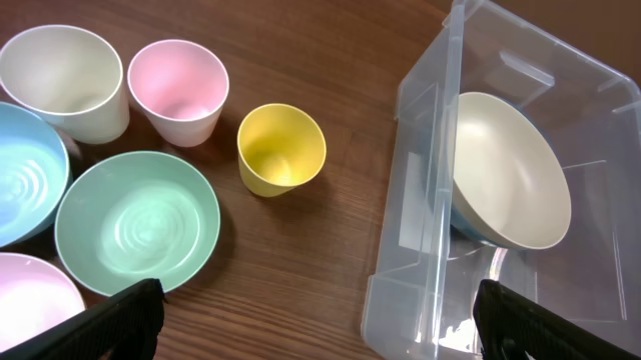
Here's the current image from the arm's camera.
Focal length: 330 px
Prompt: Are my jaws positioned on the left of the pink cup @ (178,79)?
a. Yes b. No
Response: b. No

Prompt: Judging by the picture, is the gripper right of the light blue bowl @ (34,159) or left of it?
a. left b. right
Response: b. right

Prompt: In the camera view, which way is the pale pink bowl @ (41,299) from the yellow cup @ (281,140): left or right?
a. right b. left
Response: b. left

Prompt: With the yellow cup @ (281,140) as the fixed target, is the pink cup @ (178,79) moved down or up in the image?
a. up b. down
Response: b. down

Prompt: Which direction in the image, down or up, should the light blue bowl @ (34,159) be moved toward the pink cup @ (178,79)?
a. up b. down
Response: a. up

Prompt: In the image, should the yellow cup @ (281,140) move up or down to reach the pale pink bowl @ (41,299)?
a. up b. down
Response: b. down

